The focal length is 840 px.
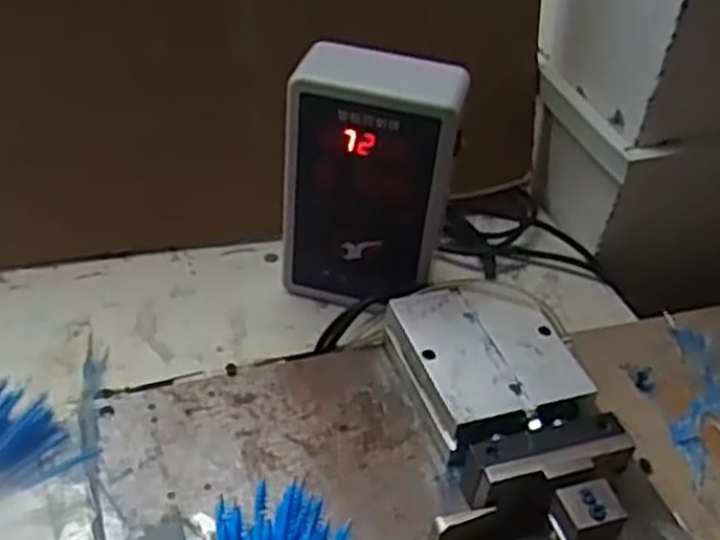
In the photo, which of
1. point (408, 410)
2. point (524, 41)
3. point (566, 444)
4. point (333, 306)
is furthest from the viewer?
point (524, 41)

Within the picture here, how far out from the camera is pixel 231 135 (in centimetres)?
66.5

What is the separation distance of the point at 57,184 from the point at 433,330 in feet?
1.013

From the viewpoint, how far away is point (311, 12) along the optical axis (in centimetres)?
64.2

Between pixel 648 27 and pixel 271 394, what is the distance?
0.368m

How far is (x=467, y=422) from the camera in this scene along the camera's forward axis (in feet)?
1.610

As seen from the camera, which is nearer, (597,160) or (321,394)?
(321,394)

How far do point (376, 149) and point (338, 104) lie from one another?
0.038 meters

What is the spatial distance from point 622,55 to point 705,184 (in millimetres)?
150

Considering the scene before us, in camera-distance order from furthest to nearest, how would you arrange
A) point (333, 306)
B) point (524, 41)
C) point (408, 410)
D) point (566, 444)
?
point (524, 41) > point (333, 306) > point (408, 410) > point (566, 444)

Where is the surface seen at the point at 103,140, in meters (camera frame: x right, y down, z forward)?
(-0.198, -0.099, 0.641)

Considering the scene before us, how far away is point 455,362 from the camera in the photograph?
0.522 meters

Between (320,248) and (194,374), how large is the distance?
0.126m

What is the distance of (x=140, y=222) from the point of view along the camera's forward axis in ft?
2.152

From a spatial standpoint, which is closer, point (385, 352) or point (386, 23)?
point (385, 352)

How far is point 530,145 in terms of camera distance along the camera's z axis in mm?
740

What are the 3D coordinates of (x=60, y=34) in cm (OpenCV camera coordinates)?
(-22.1, -17.4, 61.2)

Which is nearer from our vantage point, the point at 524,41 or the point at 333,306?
the point at 333,306

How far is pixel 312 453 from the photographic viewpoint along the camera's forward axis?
1.669 ft

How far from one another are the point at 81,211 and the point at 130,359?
13.9 centimetres

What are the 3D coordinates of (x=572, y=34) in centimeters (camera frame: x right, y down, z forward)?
(17.2, -19.0, 67.9)

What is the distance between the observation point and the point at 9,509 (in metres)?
0.472

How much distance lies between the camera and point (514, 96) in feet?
2.338
